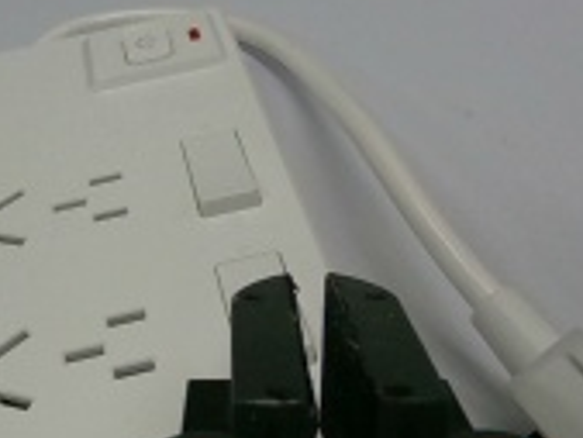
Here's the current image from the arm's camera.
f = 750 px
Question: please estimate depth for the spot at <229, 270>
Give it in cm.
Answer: 15.0

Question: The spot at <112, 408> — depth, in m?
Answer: 0.128

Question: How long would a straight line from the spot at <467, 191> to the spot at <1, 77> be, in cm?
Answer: 13.1

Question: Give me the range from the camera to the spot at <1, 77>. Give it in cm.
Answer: 20.9

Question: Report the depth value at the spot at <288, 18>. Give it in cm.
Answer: 26.7

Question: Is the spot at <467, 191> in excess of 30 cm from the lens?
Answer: no

